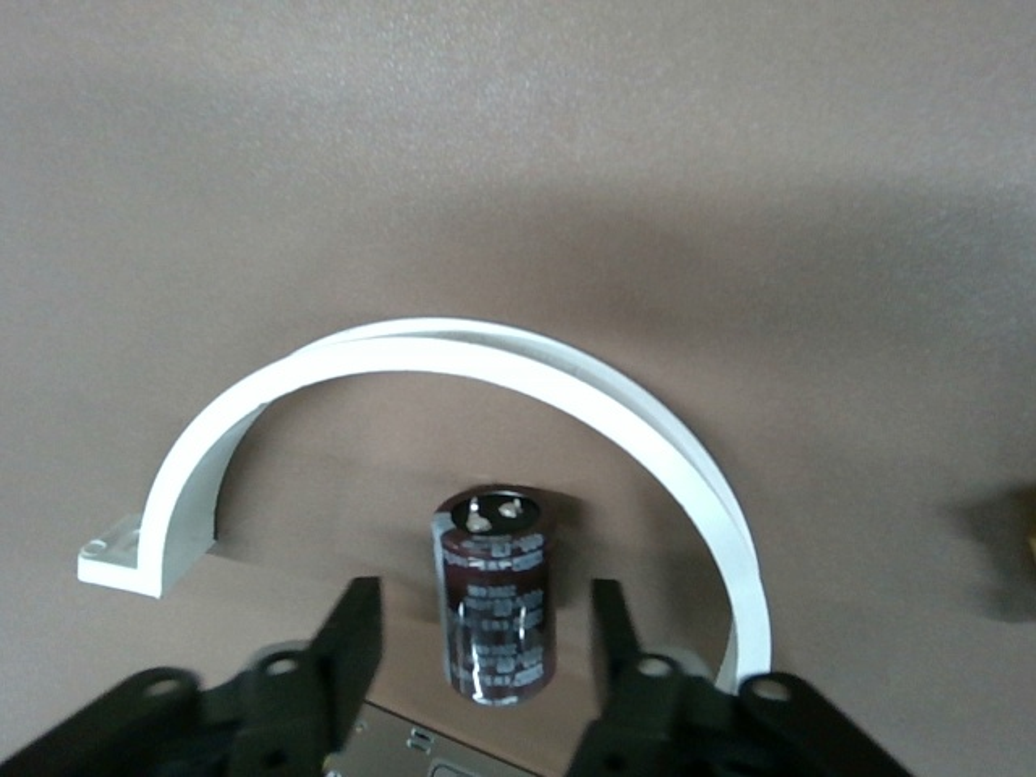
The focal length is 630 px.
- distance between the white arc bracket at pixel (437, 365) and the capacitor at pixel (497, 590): 53 mm
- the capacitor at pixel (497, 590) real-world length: 52 mm
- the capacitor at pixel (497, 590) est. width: 26 mm
